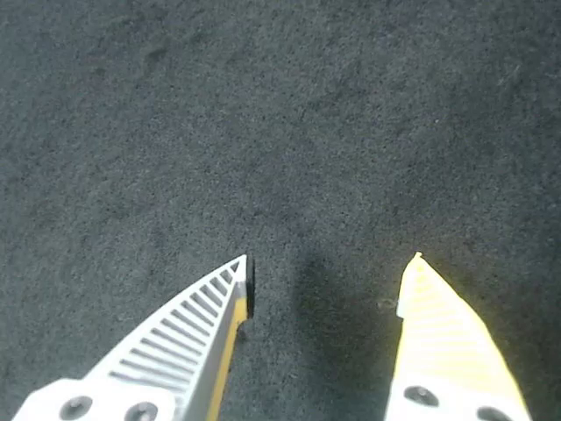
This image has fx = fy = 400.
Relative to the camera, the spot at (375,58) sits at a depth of 14.6 cm.
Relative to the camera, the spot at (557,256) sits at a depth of 12.8 cm.
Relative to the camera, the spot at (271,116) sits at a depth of 15.1 cm.
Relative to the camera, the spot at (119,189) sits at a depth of 16.0 cm.
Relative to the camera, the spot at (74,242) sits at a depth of 16.0 cm.
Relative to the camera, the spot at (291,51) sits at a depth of 15.3 cm.
